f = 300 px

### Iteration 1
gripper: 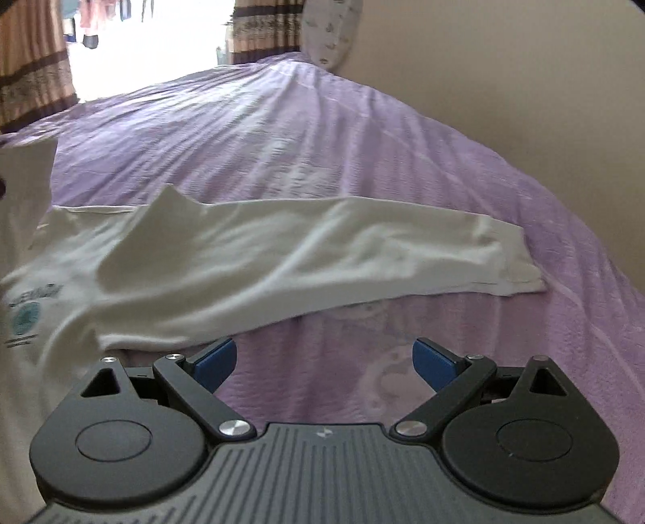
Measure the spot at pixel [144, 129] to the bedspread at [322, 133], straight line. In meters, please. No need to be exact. 0.41 m
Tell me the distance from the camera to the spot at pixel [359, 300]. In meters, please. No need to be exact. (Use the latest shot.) 0.22 m

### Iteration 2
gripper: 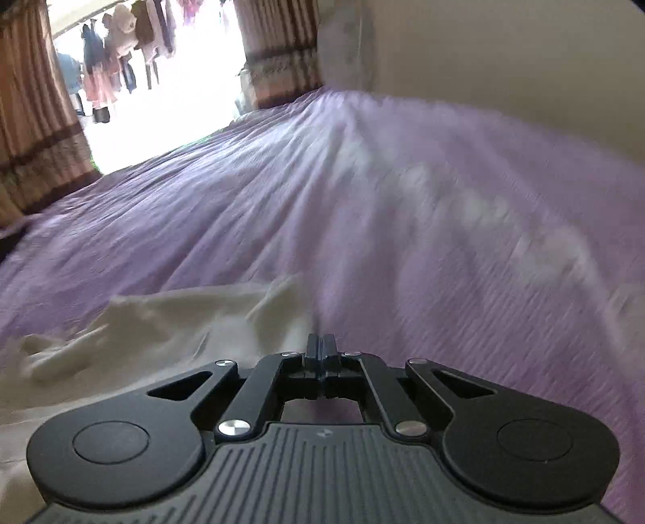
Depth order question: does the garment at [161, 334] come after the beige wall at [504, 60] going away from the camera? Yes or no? no
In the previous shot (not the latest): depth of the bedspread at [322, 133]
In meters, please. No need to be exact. 0.45 m

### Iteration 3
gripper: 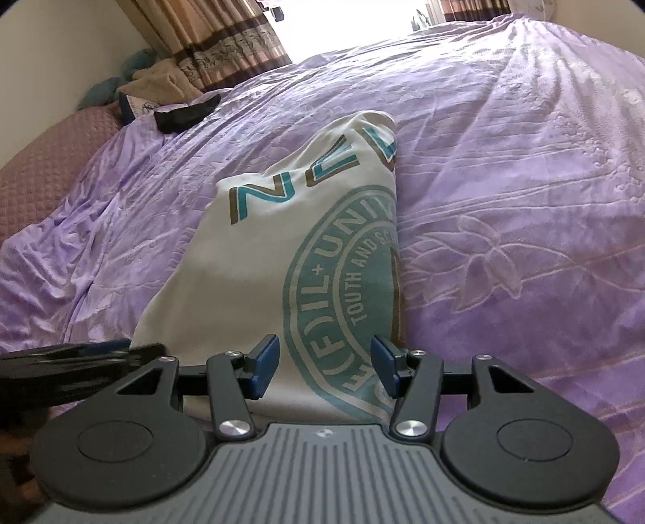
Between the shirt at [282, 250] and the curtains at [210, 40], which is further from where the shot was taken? the curtains

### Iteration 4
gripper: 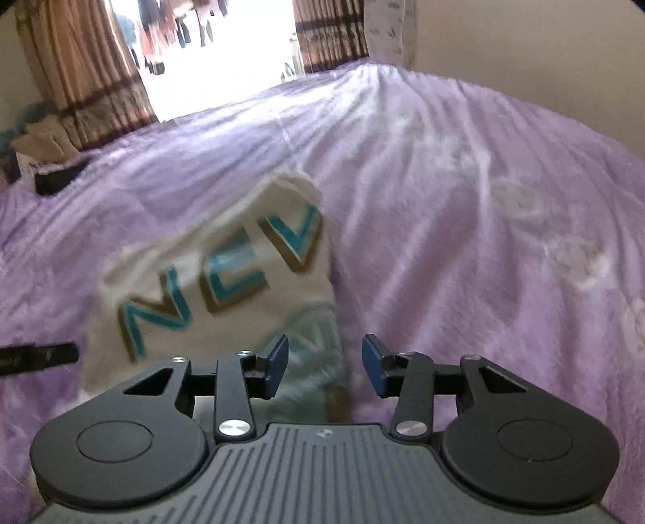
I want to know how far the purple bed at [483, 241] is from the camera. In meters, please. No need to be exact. 0.21 m
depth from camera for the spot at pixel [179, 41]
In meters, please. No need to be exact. 1.83 m
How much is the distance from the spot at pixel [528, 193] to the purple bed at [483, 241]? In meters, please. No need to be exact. 0.09 m
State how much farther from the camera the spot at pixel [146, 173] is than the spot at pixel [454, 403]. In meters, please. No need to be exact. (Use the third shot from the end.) 0.72 m
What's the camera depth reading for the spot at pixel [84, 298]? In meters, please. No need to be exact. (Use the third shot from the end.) 0.30 m
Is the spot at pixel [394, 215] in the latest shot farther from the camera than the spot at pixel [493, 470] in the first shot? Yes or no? yes
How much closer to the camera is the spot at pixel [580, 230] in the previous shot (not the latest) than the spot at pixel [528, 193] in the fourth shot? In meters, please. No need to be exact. 0.09 m
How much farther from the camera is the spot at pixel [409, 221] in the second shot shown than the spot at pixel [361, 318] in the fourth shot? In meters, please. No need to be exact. 0.07 m
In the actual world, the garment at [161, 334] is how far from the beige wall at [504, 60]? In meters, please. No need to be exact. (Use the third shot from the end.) 1.32 m
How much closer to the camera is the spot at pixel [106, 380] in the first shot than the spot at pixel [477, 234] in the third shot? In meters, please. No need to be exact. 0.12 m
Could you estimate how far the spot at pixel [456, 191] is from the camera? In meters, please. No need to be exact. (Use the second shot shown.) 0.29 m
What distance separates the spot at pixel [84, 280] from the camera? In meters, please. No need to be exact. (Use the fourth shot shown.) 0.31 m
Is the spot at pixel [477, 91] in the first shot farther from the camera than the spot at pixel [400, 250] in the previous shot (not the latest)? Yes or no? yes
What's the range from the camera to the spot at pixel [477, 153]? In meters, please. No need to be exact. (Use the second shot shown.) 0.37 m
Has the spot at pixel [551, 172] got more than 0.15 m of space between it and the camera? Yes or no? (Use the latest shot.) yes
